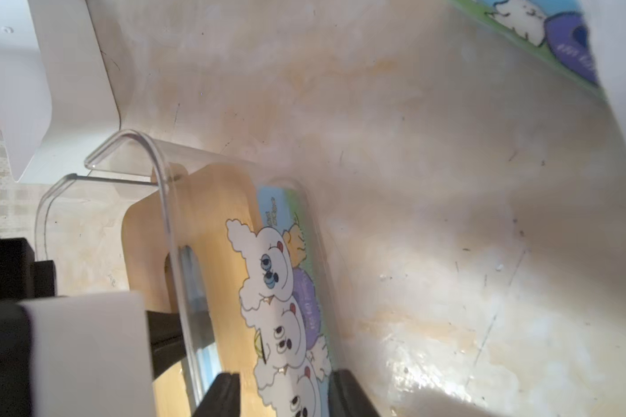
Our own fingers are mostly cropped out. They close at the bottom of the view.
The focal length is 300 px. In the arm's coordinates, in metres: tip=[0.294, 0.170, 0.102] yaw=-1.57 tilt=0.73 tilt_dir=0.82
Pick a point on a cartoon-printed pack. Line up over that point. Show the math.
Cartoon-printed pack: at (284, 314)
Going straight down, the gripper lands at: (370, 319)
Gap right in the image: about -0.022 m
Gap up in the image: about 0.013 m
Image right, in the arm's axes = (cos(yaw), sin(yaw)) = (cos(-1.57), sin(-1.57)) = (0.001, -1.000)
Image up, in the arm's axes = (-sin(yaw), cos(yaw)) = (1.000, 0.001)
Move = gap right * image right + gap up * image up = -0.022 * (0.001, -1.000) + 0.013 * (1.000, 0.001) = (0.013, 0.022) m
Target = tip + move = (0.294, 0.170) + (0.013, 0.022) = (0.307, 0.192) m
Length of the move = sqrt(0.013^2 + 0.022^2) = 0.026 m
Lined up to begin with (within 0.02 m)? 0.026 >= 0.02, so no
